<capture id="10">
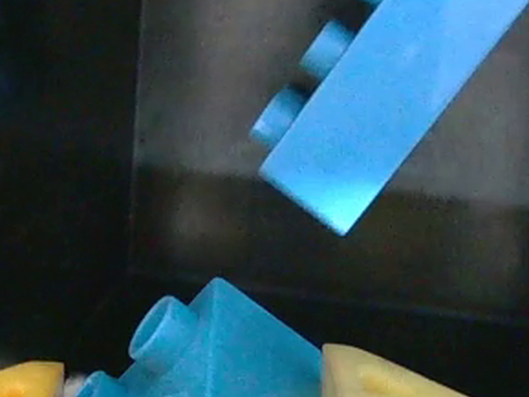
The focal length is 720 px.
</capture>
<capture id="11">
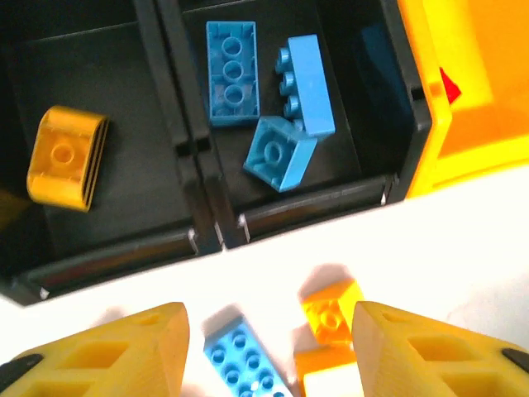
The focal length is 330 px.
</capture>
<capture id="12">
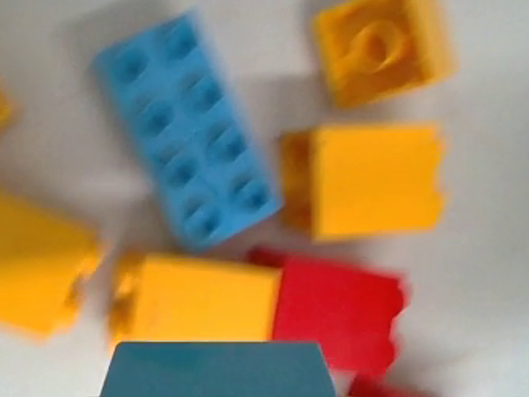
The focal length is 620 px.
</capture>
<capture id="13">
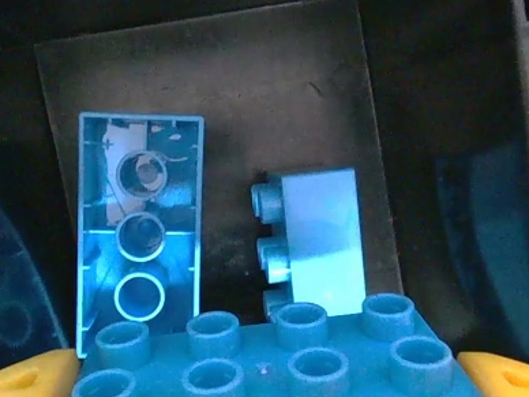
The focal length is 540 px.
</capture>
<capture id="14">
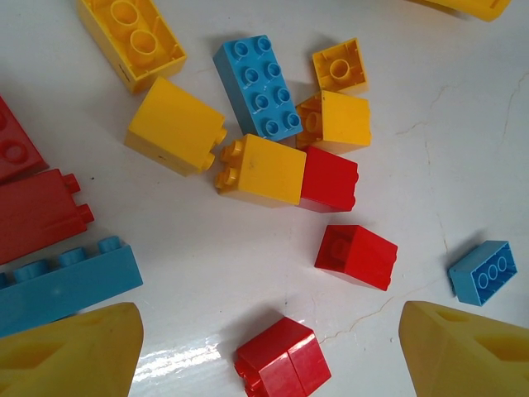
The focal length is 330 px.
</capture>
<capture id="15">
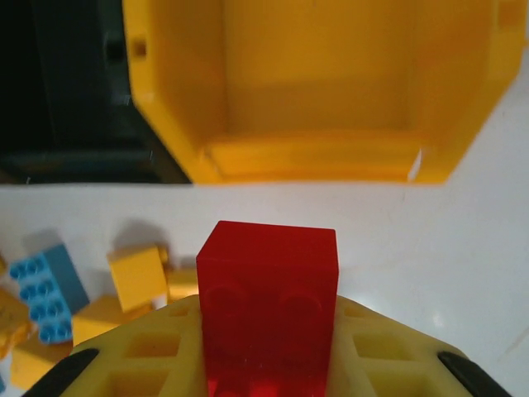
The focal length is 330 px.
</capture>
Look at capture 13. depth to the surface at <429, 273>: 152 mm
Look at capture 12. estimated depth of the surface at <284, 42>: 205 mm
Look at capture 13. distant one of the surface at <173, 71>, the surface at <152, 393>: the surface at <173, 71>
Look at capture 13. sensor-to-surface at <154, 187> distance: 136 mm
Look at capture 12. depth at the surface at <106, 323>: 191 mm
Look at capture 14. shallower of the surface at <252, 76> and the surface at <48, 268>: the surface at <48, 268>
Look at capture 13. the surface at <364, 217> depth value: 169 mm
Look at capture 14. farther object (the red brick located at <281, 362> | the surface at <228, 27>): the surface at <228, 27>
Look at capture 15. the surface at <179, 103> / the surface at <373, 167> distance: 87 mm
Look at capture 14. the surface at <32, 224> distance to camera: 141 mm
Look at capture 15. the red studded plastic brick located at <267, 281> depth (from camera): 69 mm
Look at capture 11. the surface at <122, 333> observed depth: 73 mm
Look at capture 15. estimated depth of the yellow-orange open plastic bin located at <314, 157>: 144 mm
